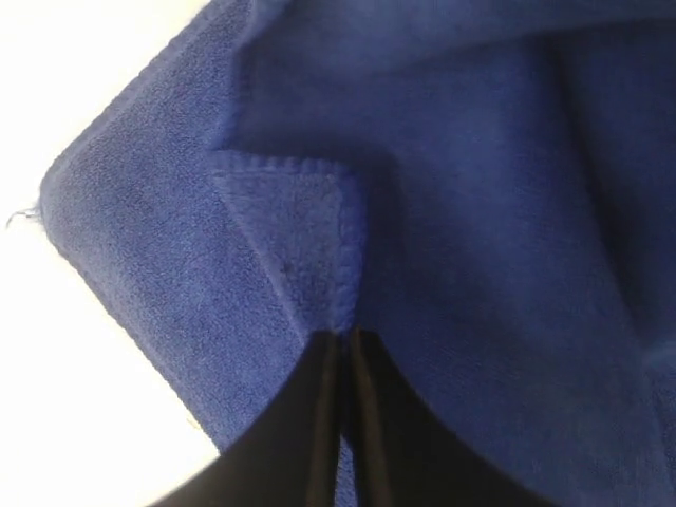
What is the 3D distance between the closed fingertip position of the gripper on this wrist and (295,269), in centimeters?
4.1

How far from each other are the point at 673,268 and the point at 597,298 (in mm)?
20

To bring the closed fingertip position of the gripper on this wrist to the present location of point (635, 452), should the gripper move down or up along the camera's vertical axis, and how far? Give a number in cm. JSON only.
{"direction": "down", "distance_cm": 2.7}

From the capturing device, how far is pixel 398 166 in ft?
0.500

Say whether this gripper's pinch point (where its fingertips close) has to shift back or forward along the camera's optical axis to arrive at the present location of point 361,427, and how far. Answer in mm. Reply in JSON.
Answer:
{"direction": "back", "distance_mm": 36}

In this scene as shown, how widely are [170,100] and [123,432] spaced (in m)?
0.126

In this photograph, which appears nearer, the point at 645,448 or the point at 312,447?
the point at 312,447

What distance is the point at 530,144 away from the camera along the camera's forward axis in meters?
0.143

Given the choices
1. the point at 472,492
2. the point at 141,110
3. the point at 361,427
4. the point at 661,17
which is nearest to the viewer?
the point at 472,492

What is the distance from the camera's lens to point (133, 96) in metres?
0.179

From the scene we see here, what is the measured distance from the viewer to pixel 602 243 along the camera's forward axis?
0.144 metres

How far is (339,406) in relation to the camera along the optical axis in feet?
0.331

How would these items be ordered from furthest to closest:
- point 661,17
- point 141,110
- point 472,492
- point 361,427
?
point 141,110 > point 661,17 > point 361,427 > point 472,492

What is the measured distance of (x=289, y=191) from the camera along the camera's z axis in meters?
0.151

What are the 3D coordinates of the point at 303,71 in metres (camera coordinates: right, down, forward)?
(-0.010, -0.048, 0.157)

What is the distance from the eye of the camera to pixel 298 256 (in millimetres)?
152

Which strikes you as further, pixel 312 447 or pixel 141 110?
pixel 141 110

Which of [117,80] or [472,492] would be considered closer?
[472,492]

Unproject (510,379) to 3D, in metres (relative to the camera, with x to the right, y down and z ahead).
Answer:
(0.049, 0.042, 0.146)

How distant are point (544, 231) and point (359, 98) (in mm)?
65

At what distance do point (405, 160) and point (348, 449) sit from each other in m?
0.080

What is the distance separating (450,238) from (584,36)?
0.208 feet

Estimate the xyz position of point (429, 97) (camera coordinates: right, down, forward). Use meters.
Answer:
(0.027, -0.038, 0.150)

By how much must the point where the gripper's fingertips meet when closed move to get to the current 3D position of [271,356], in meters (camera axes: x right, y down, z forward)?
(-0.023, 0.010, 0.054)

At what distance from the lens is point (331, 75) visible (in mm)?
155

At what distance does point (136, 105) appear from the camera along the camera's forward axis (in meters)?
0.178

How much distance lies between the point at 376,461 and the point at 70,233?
15.7 cm
